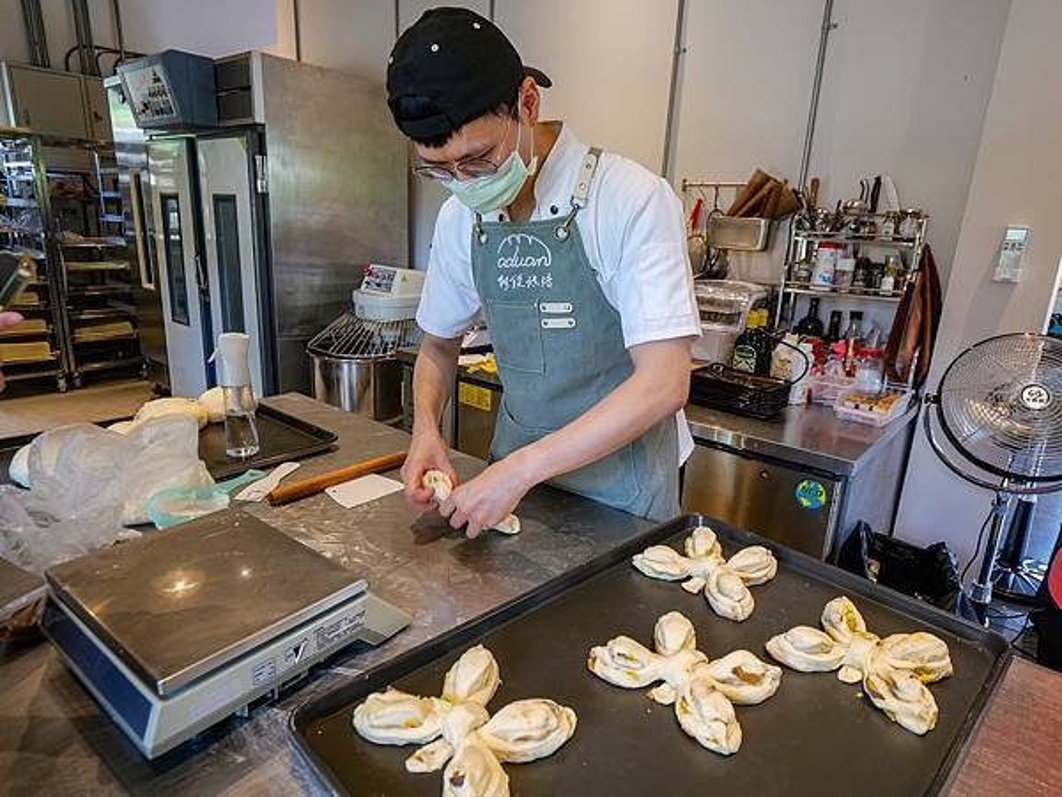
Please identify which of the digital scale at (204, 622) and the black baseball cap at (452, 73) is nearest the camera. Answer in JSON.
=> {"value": "digital scale"}
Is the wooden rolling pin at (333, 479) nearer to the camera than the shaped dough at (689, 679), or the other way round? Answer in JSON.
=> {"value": "shaped dough"}
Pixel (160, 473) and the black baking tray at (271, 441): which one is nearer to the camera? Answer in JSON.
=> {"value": "pixel (160, 473)"}
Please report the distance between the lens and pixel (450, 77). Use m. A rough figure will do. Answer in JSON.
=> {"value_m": 0.94}
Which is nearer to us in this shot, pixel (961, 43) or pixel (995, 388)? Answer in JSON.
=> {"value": "pixel (995, 388)"}
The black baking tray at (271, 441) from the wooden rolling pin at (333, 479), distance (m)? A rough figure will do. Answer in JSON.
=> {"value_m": 0.23}
